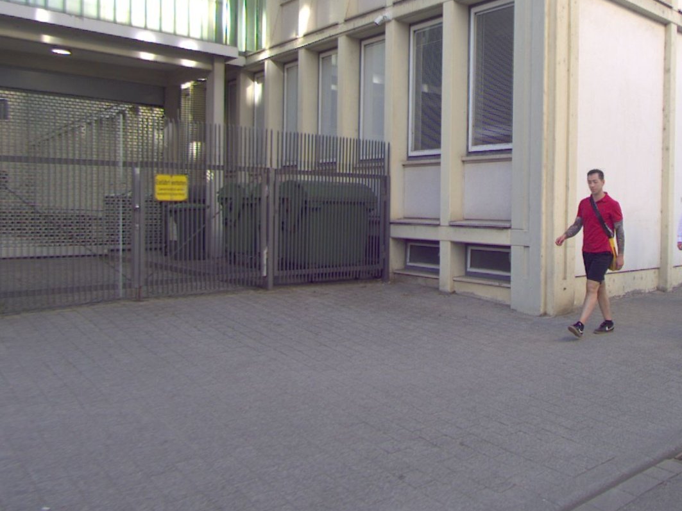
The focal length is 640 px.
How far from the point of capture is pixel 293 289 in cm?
879

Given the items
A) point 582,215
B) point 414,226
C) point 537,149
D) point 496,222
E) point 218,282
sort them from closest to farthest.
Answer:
point 582,215 < point 537,149 < point 496,222 < point 218,282 < point 414,226

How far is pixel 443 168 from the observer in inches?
352

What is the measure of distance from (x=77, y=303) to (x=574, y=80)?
21.1 ft

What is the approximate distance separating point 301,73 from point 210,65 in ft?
7.04

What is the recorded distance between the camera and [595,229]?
6785mm

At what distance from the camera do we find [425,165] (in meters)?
9.60

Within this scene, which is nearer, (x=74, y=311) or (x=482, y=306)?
(x=74, y=311)

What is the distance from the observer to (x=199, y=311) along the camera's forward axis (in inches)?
287

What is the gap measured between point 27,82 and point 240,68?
4.21 meters

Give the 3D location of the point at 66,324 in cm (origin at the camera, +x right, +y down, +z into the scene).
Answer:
(-263, 62, 656)

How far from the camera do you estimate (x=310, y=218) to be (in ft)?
29.9

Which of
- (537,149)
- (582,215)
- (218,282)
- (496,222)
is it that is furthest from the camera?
(218,282)

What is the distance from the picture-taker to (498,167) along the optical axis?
843 centimetres

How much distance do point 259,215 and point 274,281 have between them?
1.06 meters

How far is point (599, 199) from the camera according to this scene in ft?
22.3

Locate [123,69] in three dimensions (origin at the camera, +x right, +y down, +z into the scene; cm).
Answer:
(-473, -394, 1437)

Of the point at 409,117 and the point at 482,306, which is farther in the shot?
the point at 409,117

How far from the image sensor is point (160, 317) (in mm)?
6920

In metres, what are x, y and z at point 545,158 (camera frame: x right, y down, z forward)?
(2.52, -1.14, 7.58)

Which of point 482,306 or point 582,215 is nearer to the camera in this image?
point 582,215

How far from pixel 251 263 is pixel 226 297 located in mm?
685

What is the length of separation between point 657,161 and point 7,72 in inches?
488
